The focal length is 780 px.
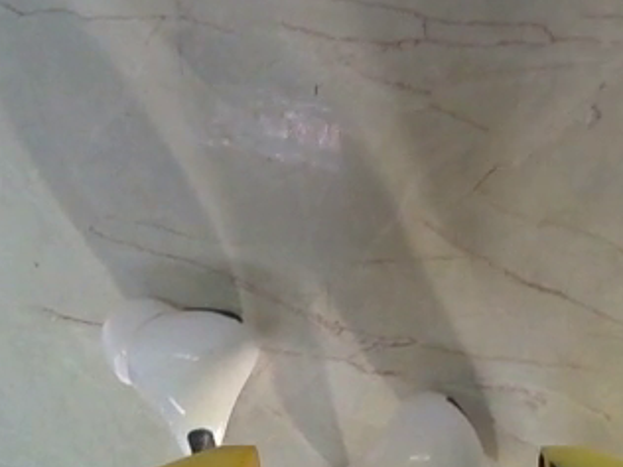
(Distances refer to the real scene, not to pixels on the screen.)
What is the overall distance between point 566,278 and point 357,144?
2.9 centimetres

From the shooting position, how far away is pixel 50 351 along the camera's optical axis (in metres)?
0.134

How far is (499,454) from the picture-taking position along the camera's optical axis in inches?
4.12

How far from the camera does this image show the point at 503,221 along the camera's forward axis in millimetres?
87

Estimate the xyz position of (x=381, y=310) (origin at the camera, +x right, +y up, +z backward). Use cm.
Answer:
(0.9, -1.0, -10.0)

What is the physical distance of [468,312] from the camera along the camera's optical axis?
0.095m

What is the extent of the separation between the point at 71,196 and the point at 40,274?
0.72 inches

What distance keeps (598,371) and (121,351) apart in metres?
0.062

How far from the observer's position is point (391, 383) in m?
0.106

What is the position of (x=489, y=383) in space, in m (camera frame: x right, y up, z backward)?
(0.023, -0.019, -0.099)

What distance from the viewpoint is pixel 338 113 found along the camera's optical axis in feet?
0.291

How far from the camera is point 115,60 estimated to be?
0.321ft

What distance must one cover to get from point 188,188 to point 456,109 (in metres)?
0.039

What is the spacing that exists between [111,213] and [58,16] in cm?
2.8

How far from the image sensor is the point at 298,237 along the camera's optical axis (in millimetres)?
100

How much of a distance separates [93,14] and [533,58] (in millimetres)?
53

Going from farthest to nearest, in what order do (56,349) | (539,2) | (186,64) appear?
1. (56,349)
2. (186,64)
3. (539,2)

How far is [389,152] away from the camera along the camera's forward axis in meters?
0.088

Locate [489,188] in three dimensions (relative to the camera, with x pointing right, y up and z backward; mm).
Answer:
(20, 5, -85)

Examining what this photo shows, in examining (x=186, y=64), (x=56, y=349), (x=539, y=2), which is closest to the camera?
(x=539, y=2)

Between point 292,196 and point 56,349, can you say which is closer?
point 292,196

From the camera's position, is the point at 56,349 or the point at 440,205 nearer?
the point at 440,205

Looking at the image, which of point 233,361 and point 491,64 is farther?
point 233,361
